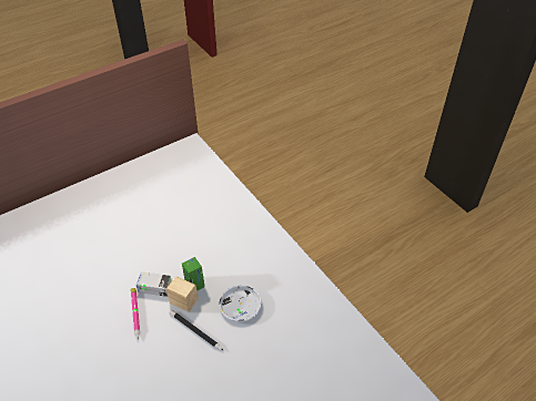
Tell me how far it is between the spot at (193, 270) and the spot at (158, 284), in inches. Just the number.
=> 3.3
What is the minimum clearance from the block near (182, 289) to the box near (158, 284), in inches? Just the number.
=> 0.5
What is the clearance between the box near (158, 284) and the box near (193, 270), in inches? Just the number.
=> 1.0
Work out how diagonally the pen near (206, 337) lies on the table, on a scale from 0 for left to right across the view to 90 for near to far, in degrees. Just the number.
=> 38
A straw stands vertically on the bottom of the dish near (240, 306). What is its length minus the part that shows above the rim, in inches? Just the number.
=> 0.4
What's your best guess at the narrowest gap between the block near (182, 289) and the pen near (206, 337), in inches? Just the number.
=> 0.5
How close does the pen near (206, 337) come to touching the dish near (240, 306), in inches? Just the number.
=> 1.9
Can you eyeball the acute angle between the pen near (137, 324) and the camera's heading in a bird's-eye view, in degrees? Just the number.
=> 13
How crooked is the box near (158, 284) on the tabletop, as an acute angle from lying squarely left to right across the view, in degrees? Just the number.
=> 10
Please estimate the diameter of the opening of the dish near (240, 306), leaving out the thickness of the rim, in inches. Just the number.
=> 3.0
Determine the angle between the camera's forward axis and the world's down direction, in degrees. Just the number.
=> 43
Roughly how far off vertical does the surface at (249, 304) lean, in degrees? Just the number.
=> 90
